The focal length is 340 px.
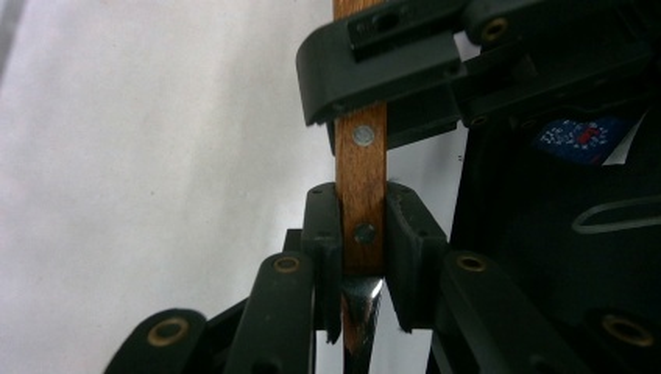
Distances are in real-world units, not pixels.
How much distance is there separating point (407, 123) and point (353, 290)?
4.8 cm

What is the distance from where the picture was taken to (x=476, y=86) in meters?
0.114

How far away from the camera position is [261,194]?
0.159 meters

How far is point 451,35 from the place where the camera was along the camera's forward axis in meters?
0.079

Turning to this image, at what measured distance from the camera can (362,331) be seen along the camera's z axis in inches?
3.47

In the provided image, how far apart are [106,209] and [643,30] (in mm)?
202

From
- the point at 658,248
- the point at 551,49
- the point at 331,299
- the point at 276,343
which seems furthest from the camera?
the point at 658,248

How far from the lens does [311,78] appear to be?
0.088m

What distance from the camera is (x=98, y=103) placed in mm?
152

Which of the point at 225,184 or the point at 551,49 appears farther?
the point at 225,184

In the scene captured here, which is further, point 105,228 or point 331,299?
point 105,228

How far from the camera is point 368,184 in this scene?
0.084m

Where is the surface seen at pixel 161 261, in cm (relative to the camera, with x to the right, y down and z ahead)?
(-7.5, 3.3, 15.0)

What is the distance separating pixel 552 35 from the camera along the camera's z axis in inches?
4.13

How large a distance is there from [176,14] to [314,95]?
118mm

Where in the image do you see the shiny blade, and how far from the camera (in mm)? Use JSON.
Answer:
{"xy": [362, 299], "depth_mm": 89}

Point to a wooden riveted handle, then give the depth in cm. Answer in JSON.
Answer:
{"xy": [360, 167], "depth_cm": 8.4}

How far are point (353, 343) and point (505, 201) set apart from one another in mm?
168

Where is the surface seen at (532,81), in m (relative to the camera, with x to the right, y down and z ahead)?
(0.064, -0.033, 0.106)
